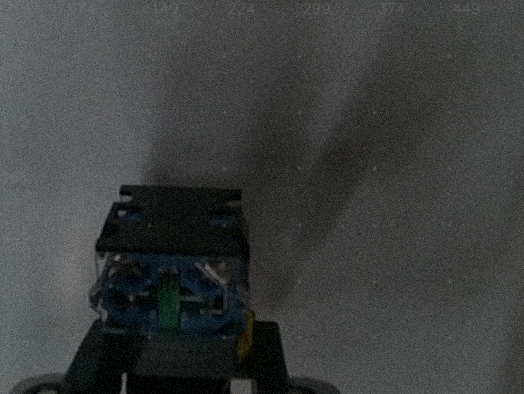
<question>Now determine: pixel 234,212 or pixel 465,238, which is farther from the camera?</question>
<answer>Pixel 465,238</answer>
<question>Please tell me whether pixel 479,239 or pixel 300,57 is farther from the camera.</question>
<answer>Pixel 479,239</answer>
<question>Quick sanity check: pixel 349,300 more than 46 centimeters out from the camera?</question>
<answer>No</answer>
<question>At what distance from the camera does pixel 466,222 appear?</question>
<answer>17.4 centimeters</answer>
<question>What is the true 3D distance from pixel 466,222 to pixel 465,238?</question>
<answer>0.6 centimeters</answer>
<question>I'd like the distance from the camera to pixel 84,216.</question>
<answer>17.6 centimeters</answer>
